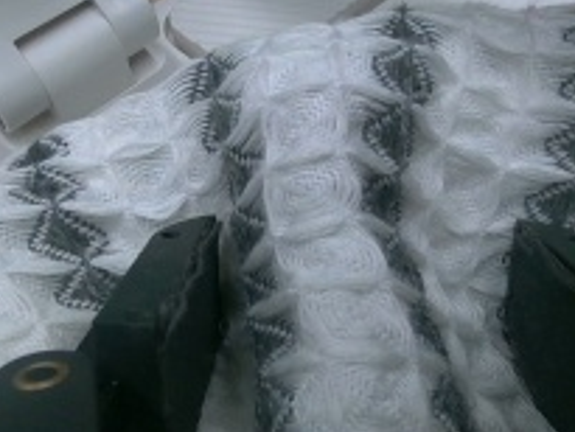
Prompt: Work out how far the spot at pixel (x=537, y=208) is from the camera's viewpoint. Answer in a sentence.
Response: From the viewpoint of this photo, the spot at pixel (x=537, y=208) is 9.1 cm away.

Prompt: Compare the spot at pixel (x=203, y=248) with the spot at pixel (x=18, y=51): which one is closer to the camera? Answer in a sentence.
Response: In the comparison between the spot at pixel (x=203, y=248) and the spot at pixel (x=18, y=51), the closer to the camera is the spot at pixel (x=203, y=248).

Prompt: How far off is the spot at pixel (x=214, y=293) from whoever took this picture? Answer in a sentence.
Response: The distance from the camera to the spot at pixel (x=214, y=293) is 9.2 cm.

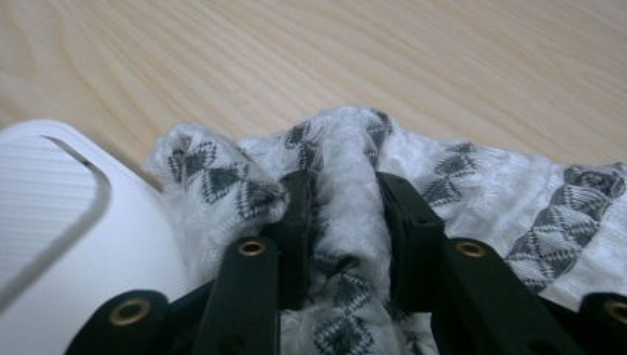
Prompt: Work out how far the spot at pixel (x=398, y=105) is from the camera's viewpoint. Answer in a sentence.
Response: From the viewpoint of this photo, the spot at pixel (x=398, y=105) is 14.5 cm away.

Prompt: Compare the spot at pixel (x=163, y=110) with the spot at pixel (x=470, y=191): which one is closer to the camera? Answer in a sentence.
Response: In the comparison between the spot at pixel (x=163, y=110) and the spot at pixel (x=470, y=191), the closer to the camera is the spot at pixel (x=470, y=191).

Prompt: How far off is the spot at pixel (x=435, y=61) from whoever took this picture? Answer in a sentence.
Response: The distance from the camera to the spot at pixel (x=435, y=61) is 15.9 cm.

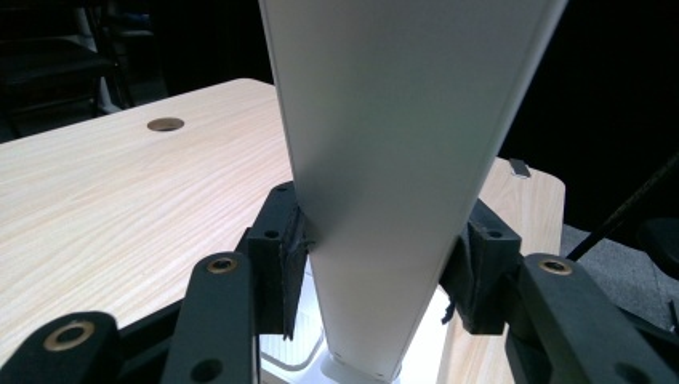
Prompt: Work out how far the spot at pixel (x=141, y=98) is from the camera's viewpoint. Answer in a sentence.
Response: From the viewpoint of this photo, the spot at pixel (x=141, y=98) is 194.5 cm away.

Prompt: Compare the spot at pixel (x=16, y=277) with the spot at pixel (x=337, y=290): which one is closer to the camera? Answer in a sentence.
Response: In the comparison between the spot at pixel (x=16, y=277) and the spot at pixel (x=337, y=290), the closer to the camera is the spot at pixel (x=337, y=290).

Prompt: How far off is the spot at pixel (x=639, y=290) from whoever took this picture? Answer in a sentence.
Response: The distance from the camera to the spot at pixel (x=639, y=290) is 126.9 cm.

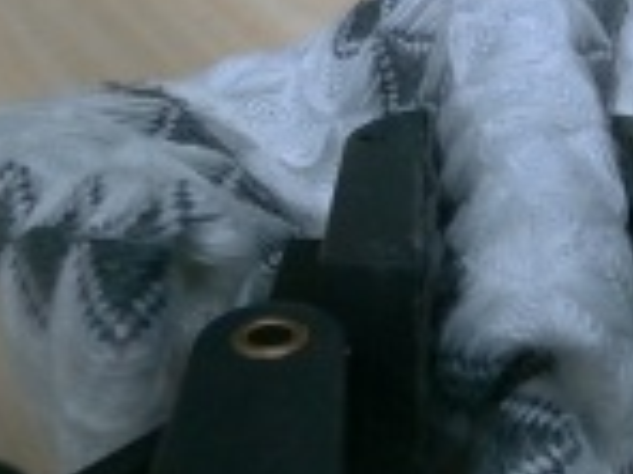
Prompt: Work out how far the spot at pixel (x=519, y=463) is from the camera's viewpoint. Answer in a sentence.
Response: From the viewpoint of this photo, the spot at pixel (x=519, y=463) is 6.3 cm away.

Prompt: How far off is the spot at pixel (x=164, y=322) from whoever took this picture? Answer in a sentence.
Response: The distance from the camera to the spot at pixel (x=164, y=322) is 8.9 cm.

